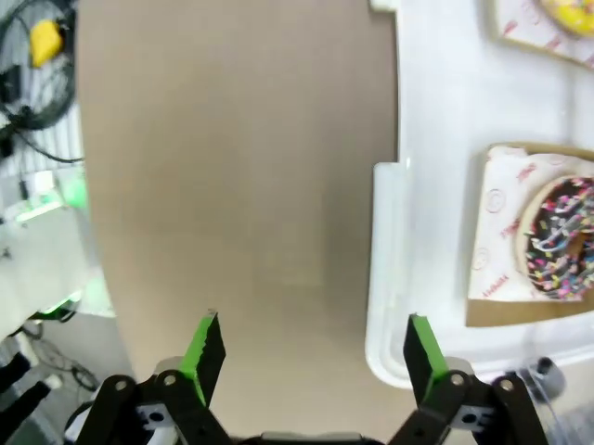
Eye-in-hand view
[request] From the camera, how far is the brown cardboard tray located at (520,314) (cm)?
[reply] approximately 22.5 cm
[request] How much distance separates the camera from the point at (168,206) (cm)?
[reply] approximately 25.5 cm
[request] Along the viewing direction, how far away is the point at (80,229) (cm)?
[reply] approximately 42.2 cm
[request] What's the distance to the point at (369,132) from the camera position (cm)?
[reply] approximately 22.0 cm
